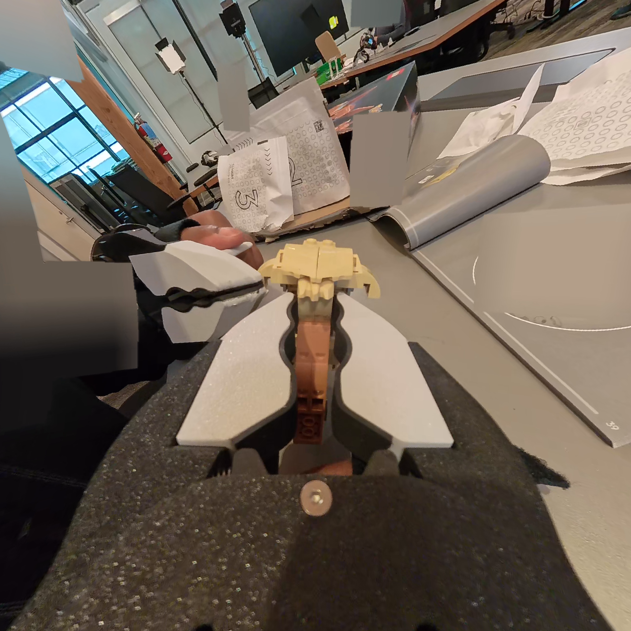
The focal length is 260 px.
the dark box located at column 375, row 95 camera depth = 41.7 centimetres
the spot at column 454, row 125 camera depth = 40.0 centimetres
the toy-brick model located at column 312, row 344 camera depth = 12.1 centimetres
the grey bench located at column 409, row 307 camera depth = 21.4 centimetres
the spot at column 602, row 181 camera depth = 21.1 centimetres
the spot at column 459, row 285 camera depth = 20.2 centimetres
